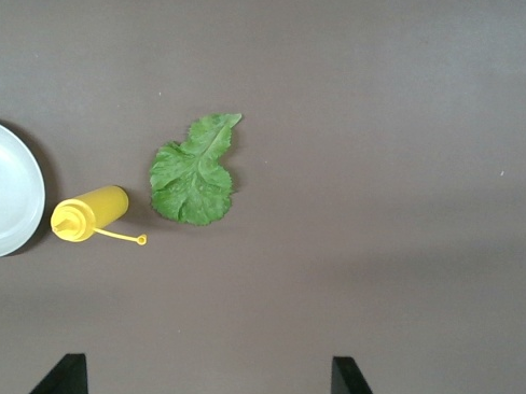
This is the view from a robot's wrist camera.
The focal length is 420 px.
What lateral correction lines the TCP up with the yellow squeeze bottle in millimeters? 158 to the left
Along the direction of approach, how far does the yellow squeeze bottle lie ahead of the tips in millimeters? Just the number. 284
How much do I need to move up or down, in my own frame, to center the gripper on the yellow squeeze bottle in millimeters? 24 up
